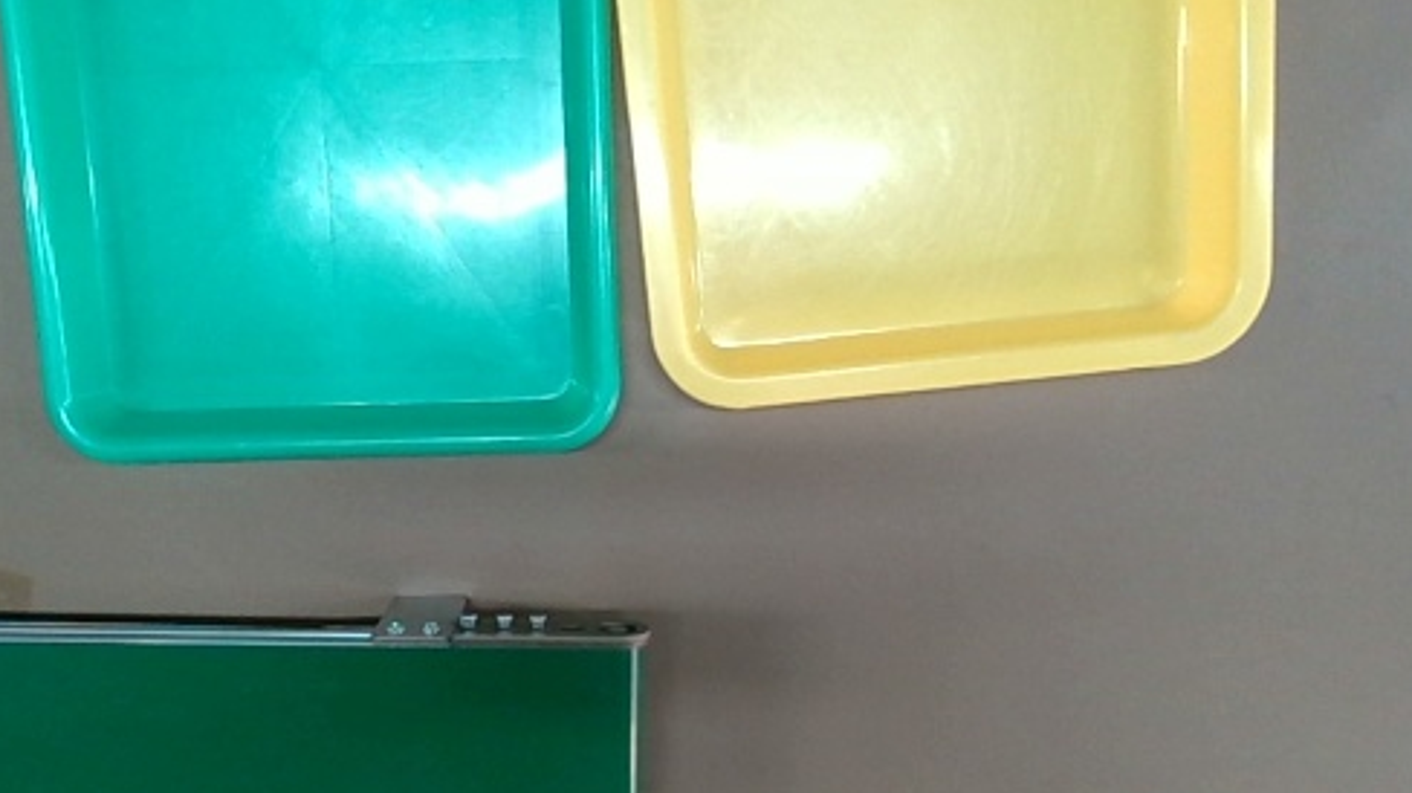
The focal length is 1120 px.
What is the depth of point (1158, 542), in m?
0.52
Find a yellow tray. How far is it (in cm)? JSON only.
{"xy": [947, 56], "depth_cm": 48.1}
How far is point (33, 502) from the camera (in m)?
0.52
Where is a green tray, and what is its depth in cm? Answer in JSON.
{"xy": [311, 36], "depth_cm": 48.2}
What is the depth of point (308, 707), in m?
0.47
